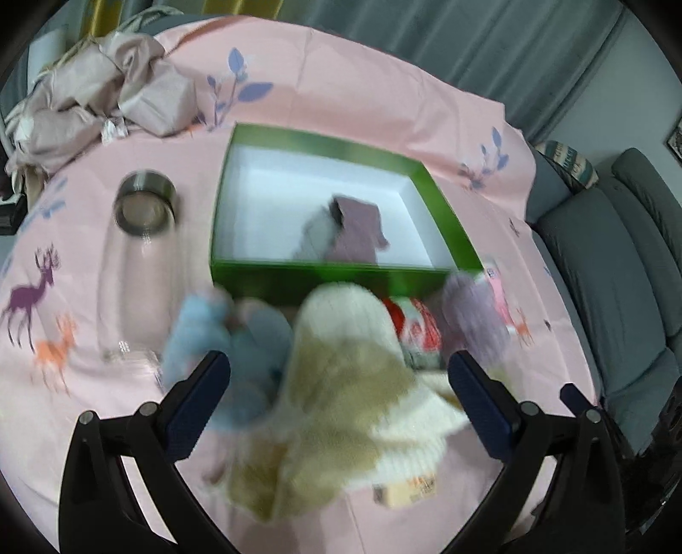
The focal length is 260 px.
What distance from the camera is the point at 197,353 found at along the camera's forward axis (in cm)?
12.3

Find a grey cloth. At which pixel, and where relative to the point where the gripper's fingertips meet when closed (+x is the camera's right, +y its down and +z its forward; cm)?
[317,235], offset (-2.3, -7.7, 12.0)

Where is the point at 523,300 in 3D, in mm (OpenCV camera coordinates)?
(328, 39, 389)

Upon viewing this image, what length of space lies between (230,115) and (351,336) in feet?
1.42

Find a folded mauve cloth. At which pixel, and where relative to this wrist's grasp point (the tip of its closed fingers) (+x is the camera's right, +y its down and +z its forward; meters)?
[358,227], offset (0.015, -0.082, 0.106)

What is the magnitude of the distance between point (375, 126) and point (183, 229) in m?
0.40

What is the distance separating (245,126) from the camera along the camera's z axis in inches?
9.71

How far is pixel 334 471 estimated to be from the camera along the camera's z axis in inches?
4.91

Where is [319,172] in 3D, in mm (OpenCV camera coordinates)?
(-30, -143, 331)

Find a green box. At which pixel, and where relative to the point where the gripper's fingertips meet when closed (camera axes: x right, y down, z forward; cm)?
[341,275], offset (0.0, -3.7, 6.4)

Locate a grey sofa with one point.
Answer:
[617,264]

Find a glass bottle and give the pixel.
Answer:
[141,264]

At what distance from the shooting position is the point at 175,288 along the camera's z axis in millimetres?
193

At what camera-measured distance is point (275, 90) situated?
34.5 cm

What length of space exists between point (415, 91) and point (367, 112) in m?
0.12

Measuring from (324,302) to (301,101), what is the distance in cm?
38.3

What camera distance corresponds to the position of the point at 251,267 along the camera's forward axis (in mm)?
161

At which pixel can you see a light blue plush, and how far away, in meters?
(200, 333), 0.131 meters

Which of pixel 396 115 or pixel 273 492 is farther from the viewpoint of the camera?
pixel 396 115

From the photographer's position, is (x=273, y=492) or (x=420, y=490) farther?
(x=420, y=490)

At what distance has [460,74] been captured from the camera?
2.337ft

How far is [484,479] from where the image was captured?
7.34 inches
